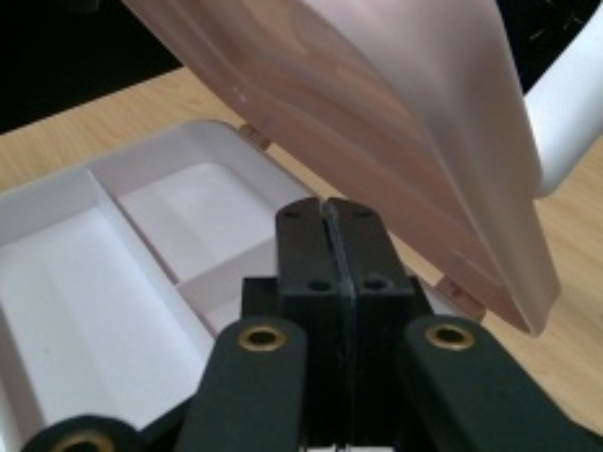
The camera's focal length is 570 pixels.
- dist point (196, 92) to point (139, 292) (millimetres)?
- Approximately 399 millimetres.
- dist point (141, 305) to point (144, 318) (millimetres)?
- Approximately 8 millimetres.
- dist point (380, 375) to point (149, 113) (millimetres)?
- Approximately 552 millimetres.
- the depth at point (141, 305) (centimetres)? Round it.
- Approximately 25 centimetres.
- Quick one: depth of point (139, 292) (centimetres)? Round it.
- Approximately 26 centimetres.
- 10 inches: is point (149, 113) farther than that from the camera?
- Yes.
